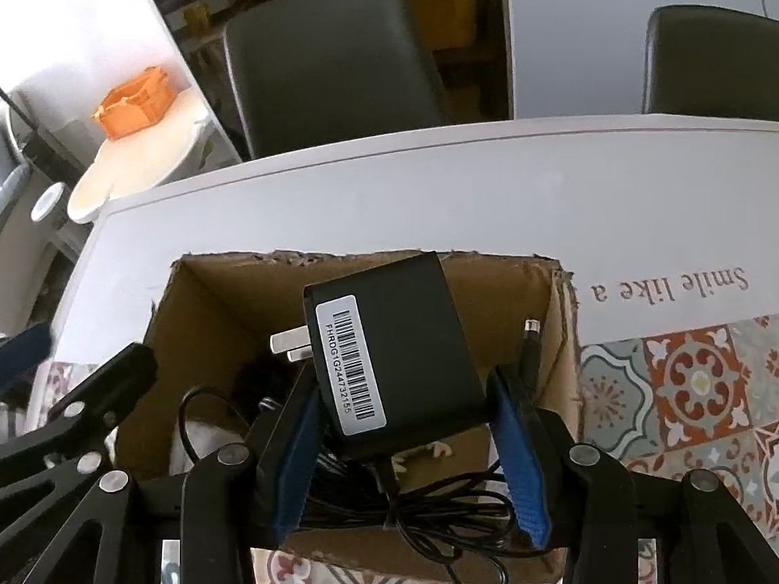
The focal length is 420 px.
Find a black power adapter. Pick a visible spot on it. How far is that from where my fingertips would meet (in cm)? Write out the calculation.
Where the fingertips would meet: at (411, 384), depth ≈ 12.9 cm
Black power adapter: at (395, 346), depth ≈ 10.7 cm
Forward = object depth - fingertip depth = 10.7 - 12.9 = -2.2 cm
Right of the fingertips ≈ -0.4 cm
Down from the fingertips ≈ -1.7 cm
Straight-line distance = √(forward² + right² + down²) = √((-2.2)² + (-0.4)² + (-1.7)²) = 2.8 cm
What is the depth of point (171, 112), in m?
1.244
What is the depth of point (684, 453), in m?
0.252
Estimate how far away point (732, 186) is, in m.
0.377
